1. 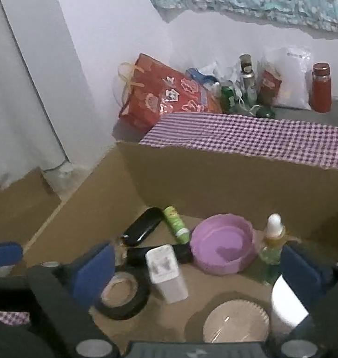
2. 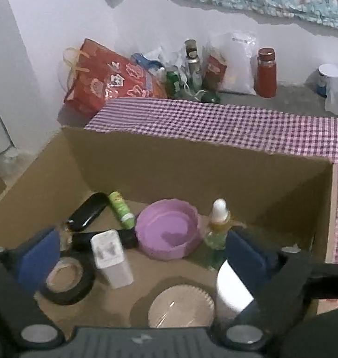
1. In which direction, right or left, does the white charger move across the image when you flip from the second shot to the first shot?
Right.
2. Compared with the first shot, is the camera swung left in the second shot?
No.
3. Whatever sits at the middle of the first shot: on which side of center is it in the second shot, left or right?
Left.
